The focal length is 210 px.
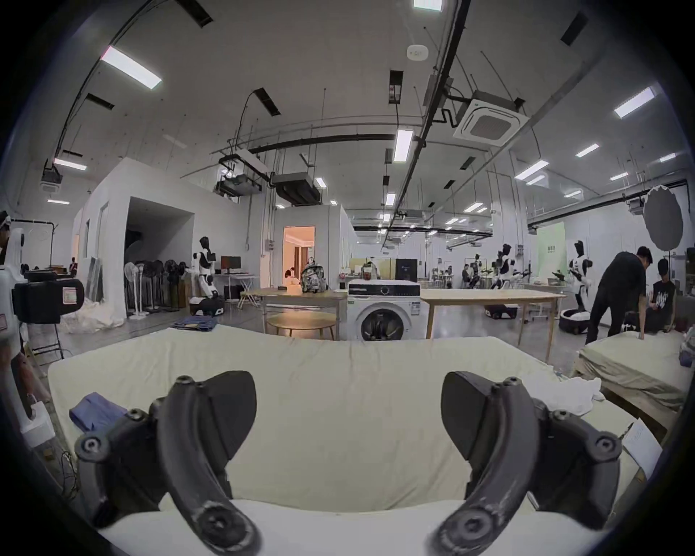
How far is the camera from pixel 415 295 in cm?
157.2

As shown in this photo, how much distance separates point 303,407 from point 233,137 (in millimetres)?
7723

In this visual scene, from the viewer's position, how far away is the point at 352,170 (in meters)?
8.056

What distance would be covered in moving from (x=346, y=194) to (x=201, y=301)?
7571 mm

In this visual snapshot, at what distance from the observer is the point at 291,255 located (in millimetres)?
7495

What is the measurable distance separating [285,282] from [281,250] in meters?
1.148

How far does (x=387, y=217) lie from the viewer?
8502 millimetres

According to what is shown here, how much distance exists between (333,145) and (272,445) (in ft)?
25.788

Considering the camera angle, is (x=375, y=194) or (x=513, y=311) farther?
(x=375, y=194)

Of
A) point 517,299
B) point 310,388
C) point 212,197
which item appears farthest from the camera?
point 212,197

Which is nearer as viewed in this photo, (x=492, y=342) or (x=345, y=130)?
(x=492, y=342)

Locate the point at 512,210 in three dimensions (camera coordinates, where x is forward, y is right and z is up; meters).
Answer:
(5.073, 5.382, 2.201)

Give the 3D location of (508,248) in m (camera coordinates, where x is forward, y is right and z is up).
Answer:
(3.454, 3.394, 0.621)

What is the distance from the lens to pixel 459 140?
509.0 cm

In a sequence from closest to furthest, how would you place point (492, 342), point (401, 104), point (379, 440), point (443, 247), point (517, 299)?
1. point (379, 440)
2. point (492, 342)
3. point (517, 299)
4. point (401, 104)
5. point (443, 247)

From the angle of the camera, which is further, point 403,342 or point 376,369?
point 403,342

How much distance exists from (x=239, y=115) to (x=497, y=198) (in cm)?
837.9

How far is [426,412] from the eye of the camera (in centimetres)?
46.6

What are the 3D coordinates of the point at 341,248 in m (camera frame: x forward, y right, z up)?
(6.860, -0.211, 1.001)

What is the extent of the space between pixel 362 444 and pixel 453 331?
3.356 meters

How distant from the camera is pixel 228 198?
5.886 metres

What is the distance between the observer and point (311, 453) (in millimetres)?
334

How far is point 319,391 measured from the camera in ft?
1.927
